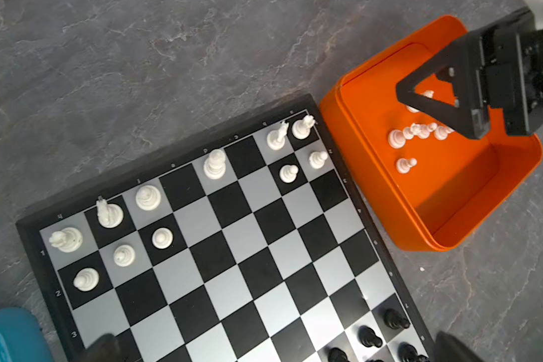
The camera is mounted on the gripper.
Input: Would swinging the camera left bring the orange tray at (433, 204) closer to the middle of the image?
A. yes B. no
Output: B. no
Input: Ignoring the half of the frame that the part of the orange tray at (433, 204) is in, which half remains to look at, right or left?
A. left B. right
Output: A. left
